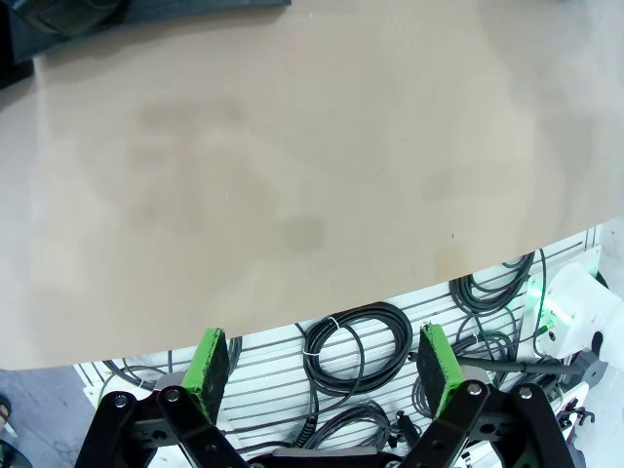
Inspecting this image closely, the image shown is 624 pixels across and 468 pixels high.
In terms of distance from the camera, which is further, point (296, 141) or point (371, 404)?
point (371, 404)

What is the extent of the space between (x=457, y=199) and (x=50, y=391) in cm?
195.0

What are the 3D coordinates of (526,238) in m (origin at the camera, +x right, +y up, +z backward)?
(0.258, -0.002, -0.366)

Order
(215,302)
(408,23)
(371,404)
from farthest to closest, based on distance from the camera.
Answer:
(371,404), (215,302), (408,23)

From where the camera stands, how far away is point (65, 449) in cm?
145.1

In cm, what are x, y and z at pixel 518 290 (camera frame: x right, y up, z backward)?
(37.8, -9.8, -56.1)

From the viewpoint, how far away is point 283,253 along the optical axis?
0.321m

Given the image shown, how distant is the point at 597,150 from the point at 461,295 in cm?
31.7

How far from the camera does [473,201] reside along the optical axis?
0.337 meters

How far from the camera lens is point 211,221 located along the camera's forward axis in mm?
300

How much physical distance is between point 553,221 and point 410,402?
444 millimetres

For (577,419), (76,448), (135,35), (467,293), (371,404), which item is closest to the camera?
(135,35)

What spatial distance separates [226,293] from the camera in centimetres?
32.5

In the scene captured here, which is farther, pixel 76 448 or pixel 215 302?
pixel 76 448

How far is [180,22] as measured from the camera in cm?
23.9

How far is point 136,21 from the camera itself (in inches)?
7.21

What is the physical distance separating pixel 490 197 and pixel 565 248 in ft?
1.274

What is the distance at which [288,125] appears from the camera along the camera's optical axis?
28.4 cm

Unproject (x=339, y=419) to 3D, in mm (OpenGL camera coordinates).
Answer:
(51, -322, -562)

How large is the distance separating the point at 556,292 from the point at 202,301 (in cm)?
62.2

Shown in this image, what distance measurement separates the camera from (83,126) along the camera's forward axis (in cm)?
25.1

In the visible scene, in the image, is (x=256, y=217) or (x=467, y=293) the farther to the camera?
(x=467, y=293)

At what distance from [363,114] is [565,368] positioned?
2.630 ft
